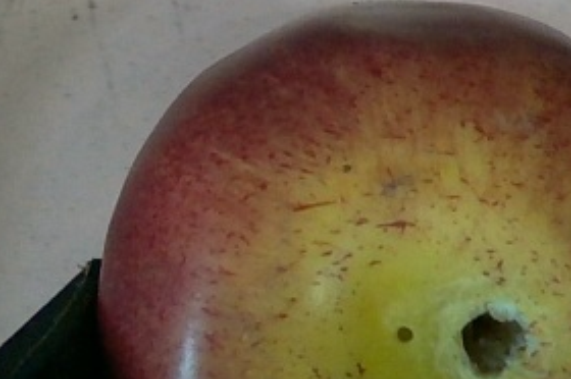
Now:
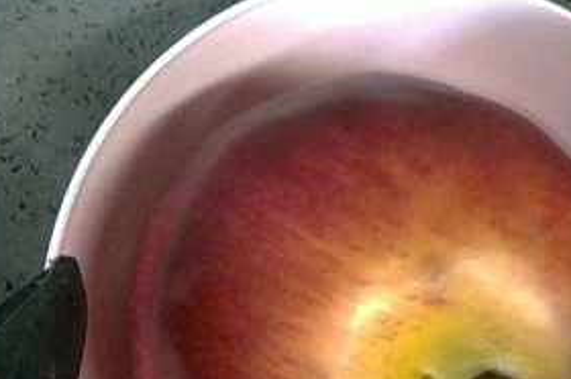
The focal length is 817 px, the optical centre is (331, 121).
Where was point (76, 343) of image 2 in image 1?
on the gripper
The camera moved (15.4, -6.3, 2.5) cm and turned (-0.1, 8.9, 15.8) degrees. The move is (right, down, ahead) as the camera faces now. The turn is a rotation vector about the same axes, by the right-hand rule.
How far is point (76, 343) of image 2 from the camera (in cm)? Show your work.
Match in image 1: it moves with the camera, so can't triangulate
Depth ≈ 9.9 cm
